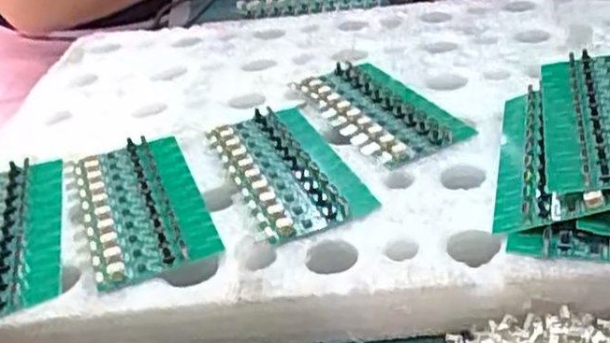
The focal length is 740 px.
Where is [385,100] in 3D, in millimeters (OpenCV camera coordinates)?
(53, -46, 481)

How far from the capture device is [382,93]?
0.489 meters

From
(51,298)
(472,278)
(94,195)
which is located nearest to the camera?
(472,278)

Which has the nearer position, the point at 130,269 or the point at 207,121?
the point at 130,269

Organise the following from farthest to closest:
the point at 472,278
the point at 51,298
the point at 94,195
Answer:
the point at 94,195
the point at 51,298
the point at 472,278

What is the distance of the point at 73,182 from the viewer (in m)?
0.457

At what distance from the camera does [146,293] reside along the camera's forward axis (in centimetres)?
36.4

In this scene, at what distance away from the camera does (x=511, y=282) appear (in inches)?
13.08

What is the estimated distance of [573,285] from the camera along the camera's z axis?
0.327 metres

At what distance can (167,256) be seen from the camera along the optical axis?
0.380 m

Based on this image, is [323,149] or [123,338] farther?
[323,149]

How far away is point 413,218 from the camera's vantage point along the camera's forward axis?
0.378 metres

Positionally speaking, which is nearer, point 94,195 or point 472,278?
point 472,278

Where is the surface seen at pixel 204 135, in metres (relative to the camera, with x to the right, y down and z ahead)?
(-0.063, -0.023, 0.487)

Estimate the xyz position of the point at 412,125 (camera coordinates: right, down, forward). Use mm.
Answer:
(66, -28, 455)

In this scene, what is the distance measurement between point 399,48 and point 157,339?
302 mm

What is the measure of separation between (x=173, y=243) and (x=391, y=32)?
0.970 feet

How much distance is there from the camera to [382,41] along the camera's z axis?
23.01 inches

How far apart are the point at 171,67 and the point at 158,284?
0.283m

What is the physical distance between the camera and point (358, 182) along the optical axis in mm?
420

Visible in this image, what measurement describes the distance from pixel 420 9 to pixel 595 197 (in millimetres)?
339

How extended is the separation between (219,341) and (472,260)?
127mm

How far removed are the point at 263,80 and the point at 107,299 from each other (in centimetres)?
23.4
